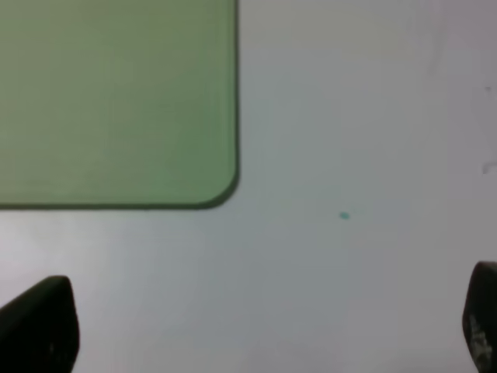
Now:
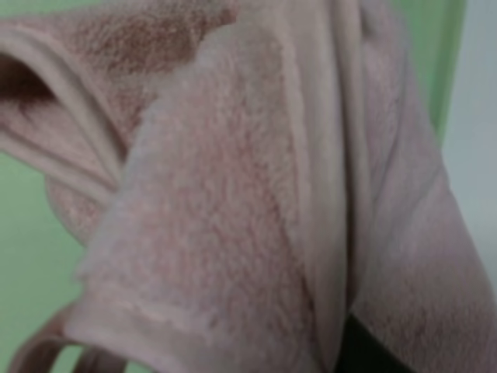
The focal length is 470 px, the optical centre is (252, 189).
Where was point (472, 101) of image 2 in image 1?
out of view
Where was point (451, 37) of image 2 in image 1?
out of view
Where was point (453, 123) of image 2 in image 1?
out of view
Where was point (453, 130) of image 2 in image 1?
out of view
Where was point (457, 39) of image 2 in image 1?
out of view
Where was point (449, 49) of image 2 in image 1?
out of view
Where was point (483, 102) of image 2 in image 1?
out of view
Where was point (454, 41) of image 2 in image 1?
out of view
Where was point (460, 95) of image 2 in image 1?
out of view
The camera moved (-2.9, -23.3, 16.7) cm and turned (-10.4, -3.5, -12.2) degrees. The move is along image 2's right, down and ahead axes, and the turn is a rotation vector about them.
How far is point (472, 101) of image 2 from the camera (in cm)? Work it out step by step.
Match in image 1: out of view, so can't triangulate
Depth by eye ≈ 24.5 cm
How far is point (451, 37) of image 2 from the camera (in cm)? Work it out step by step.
Match in image 1: out of view, so can't triangulate
Depth by eye ≈ 24.6 cm
